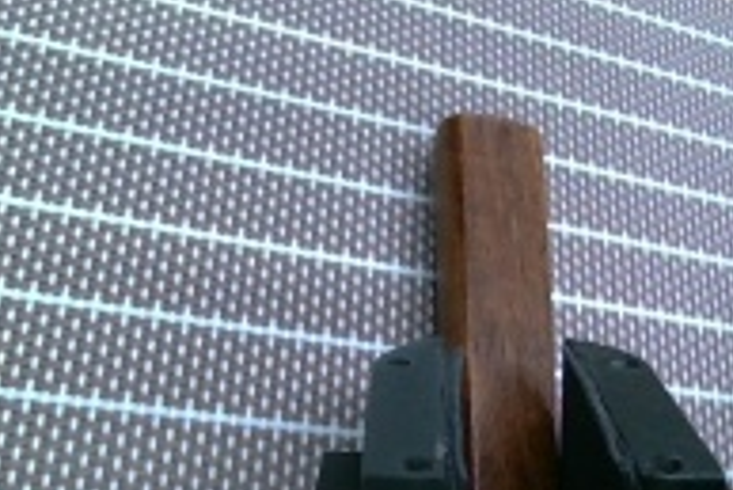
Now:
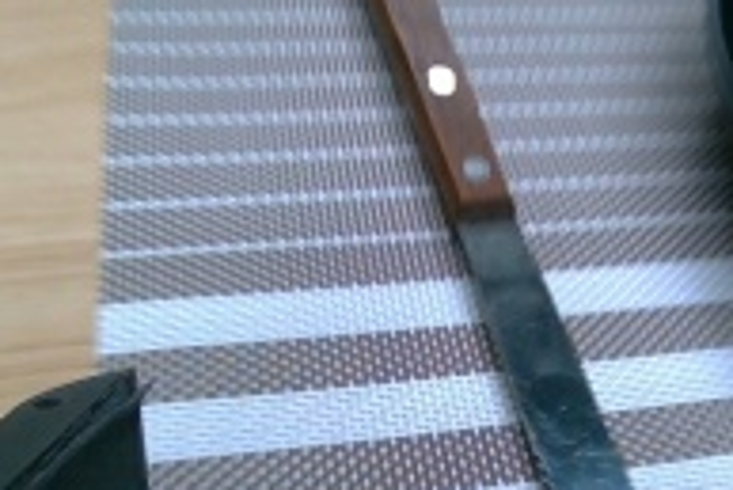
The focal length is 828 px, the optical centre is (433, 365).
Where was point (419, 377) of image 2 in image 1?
out of view
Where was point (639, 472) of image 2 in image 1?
out of view
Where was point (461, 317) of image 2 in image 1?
out of view
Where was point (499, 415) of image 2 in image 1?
out of view
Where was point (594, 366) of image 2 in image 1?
out of view
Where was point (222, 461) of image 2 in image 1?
out of view
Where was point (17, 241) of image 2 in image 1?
out of view
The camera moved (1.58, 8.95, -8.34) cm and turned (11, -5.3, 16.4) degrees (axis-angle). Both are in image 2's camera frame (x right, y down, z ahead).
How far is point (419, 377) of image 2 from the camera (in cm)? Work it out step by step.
In image 1: out of view, so can't triangulate
Estimated depth ≈ 15.1 cm
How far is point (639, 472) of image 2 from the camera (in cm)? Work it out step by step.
In image 1: out of view, so can't triangulate
Estimated depth ≈ 14.5 cm
